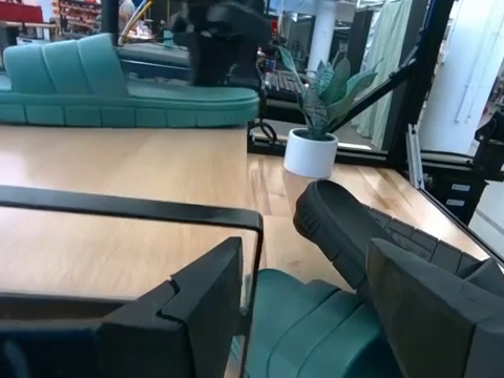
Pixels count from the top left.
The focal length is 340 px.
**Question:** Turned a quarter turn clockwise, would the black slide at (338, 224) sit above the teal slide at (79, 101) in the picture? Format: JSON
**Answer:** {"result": "no"}

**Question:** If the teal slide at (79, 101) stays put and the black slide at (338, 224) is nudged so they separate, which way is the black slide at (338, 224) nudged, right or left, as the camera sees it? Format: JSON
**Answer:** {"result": "right"}

